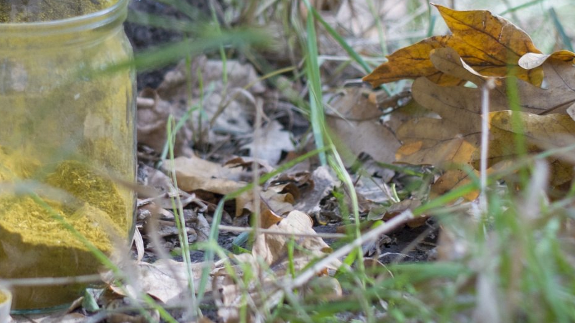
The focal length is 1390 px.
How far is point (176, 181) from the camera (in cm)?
61.7
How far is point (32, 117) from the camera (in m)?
0.511
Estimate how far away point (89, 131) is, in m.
0.523
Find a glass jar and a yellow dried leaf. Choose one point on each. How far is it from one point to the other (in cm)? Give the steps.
Glass jar: pixel (20, 127), depth ≈ 51.1 cm
Yellow dried leaf: pixel (469, 45), depth ≈ 57.2 cm
Difference across the image ≈ 17.8 cm
Depth difference = 57.2 − 51.1 = 6.1 cm
Straight-line distance = √(difference across the image² + depth difference²) = √(17.8² + 6.1²) = 18.8 cm
